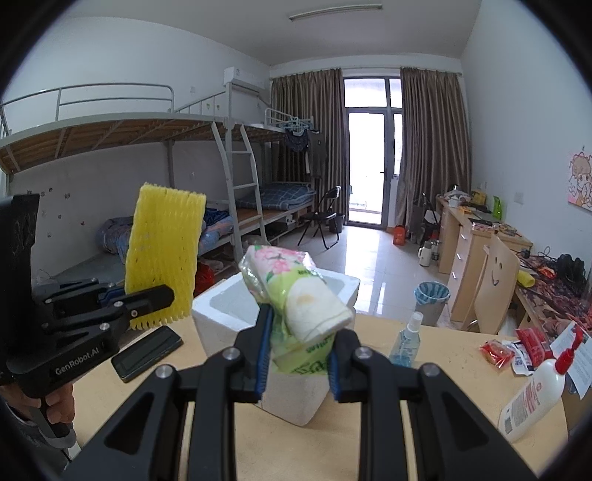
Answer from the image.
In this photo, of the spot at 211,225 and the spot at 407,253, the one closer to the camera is the spot at 211,225.
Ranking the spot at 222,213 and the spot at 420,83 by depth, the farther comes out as the spot at 420,83.
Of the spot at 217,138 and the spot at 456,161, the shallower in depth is the spot at 217,138.
